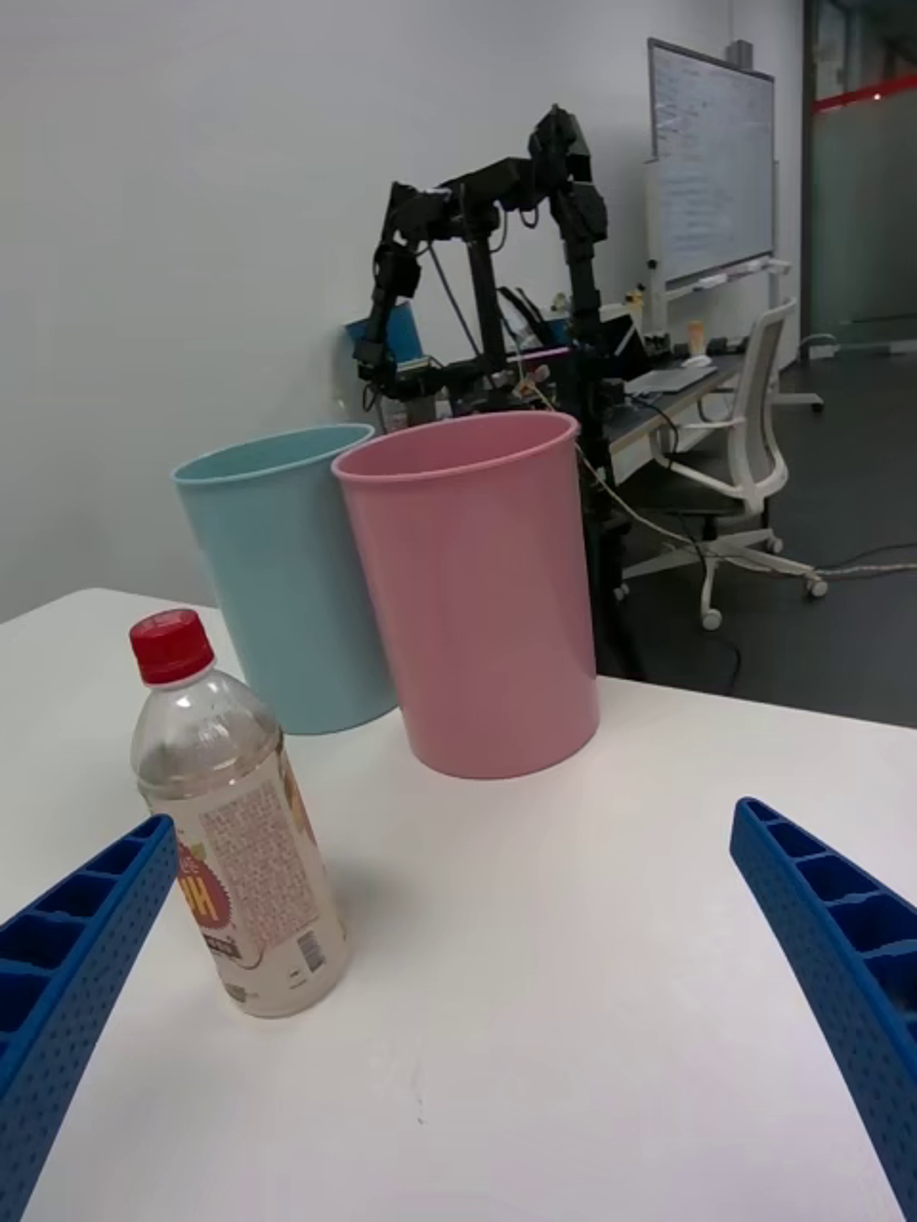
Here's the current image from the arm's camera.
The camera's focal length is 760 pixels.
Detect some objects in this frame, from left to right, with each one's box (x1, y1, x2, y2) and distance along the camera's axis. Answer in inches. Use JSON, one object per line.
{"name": "plastic bottle", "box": [130, 609, 348, 1018], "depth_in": 12.6}
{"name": "light blue trash bin", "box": [172, 424, 395, 733], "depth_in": 21.1}
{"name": "pink trash bin", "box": [332, 411, 598, 779], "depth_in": 17.4}
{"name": "white office chair", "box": [621, 300, 827, 630], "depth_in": 90.1}
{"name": "laptop", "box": [625, 365, 714, 395], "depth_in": 97.1}
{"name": "whiteboard", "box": [650, 40, 774, 283], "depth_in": 135.7}

